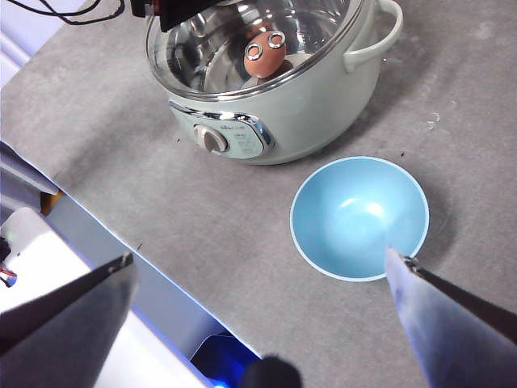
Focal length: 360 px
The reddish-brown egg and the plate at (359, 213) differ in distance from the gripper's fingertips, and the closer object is the plate.
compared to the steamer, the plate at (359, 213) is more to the right in this shot.
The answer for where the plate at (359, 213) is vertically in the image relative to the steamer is down.
